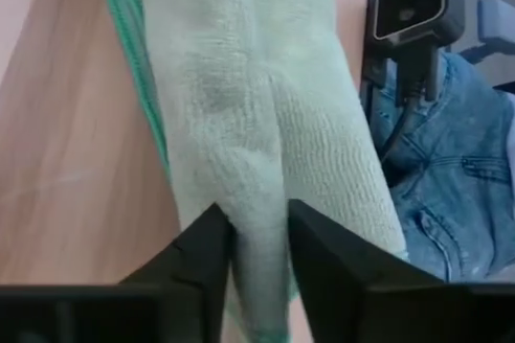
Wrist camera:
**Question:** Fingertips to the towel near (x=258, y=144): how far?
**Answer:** approximately 0.9 inches

